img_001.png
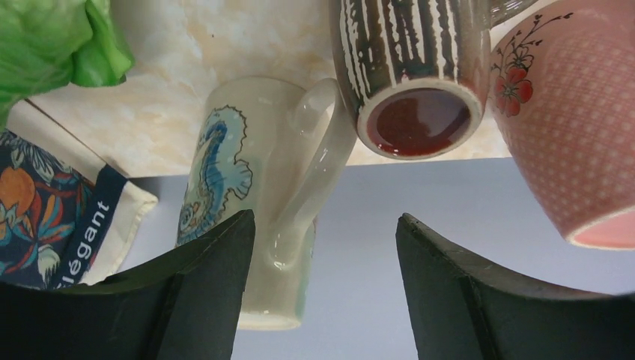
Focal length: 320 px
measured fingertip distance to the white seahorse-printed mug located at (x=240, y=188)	0.050 m
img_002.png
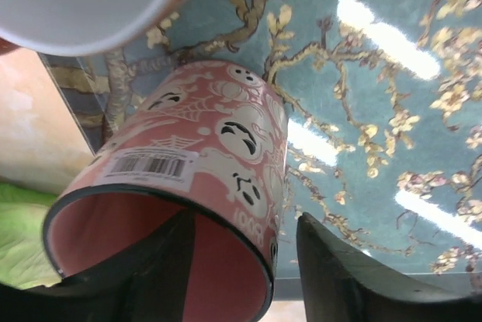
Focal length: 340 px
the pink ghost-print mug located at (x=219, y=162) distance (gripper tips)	0.042 m
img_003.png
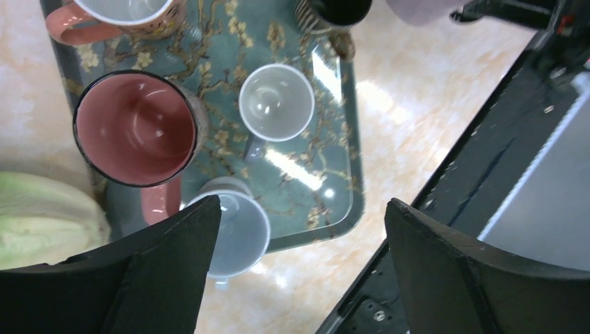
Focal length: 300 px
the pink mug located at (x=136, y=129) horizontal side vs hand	left
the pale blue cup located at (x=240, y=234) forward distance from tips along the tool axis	0.068 m
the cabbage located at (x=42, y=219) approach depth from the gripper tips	0.050 m
